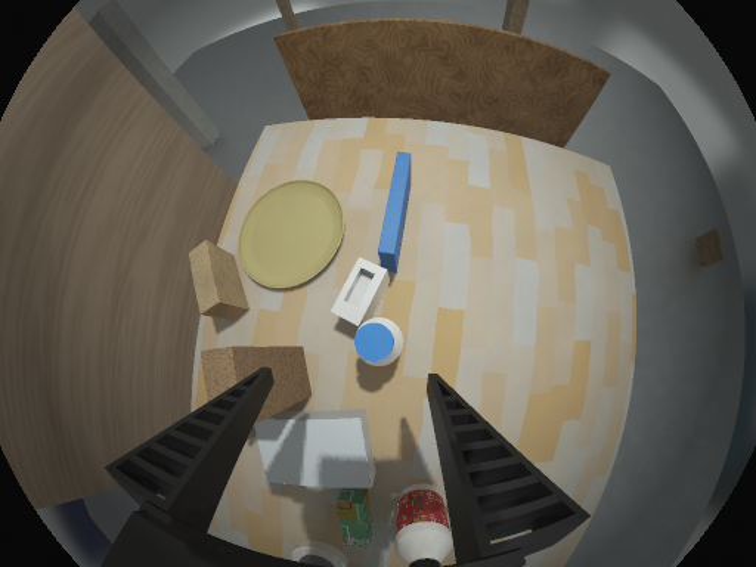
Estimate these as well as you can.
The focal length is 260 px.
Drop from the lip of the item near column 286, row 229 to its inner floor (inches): 0.4in
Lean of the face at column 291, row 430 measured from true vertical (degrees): 90°
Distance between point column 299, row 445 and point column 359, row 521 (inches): 5.2in
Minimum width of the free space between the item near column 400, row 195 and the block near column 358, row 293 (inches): 0.3in
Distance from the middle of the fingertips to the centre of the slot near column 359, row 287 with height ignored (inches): 3.2in
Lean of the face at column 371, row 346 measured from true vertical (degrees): 90°
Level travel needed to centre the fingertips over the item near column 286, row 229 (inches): 8.5in
